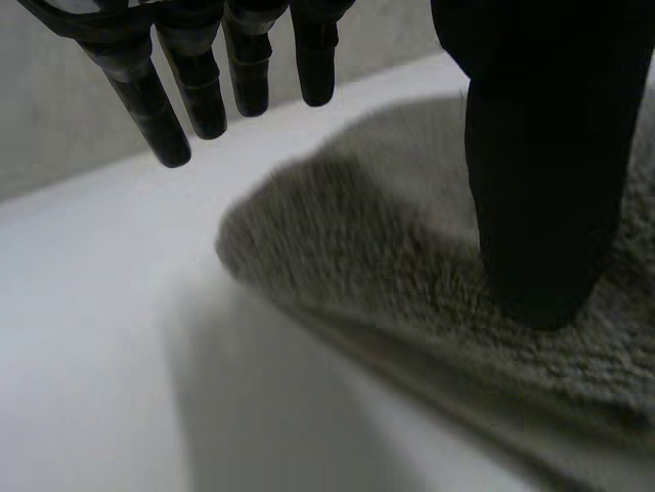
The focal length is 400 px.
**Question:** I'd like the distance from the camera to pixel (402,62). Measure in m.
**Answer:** 0.804 meters

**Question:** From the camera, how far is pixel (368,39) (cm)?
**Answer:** 76.0 centimeters

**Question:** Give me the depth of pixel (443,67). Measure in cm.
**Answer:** 79.7 centimeters

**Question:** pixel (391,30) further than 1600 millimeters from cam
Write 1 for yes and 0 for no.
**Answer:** 0

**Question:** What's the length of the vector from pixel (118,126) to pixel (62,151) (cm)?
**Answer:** 8.6 centimeters

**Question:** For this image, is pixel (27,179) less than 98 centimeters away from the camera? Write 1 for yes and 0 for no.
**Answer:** 1

